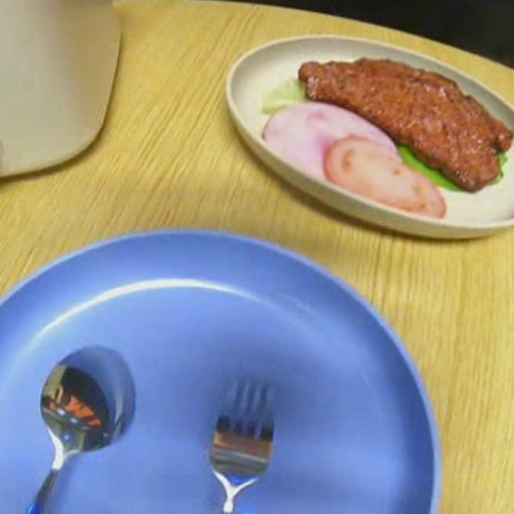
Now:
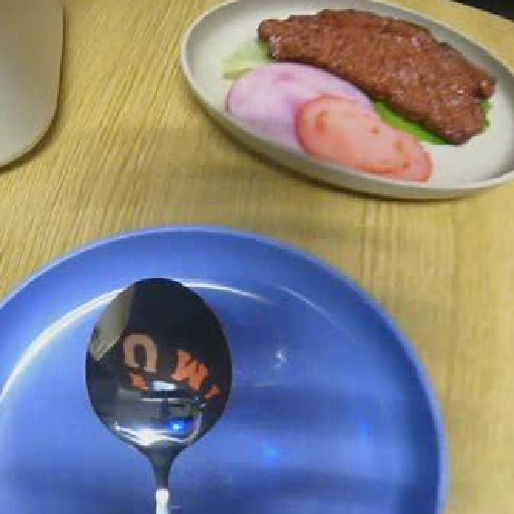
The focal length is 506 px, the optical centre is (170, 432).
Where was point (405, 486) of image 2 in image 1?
[397, 502]
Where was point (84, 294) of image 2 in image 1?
[102, 284]
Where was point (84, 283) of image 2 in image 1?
[104, 274]
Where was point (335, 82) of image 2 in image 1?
[364, 125]
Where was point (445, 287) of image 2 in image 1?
[449, 319]
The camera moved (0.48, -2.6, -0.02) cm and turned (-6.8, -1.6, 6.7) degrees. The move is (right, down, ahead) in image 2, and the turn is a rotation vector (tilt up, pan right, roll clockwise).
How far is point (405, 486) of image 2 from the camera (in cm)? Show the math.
In image 1: (397, 502)
Lens distortion: too large to triangulate
Depth ≈ 18.0 cm
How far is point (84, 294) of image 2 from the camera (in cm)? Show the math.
In image 1: (102, 284)
Lens distortion: too large to triangulate
Depth ≈ 20.0 cm
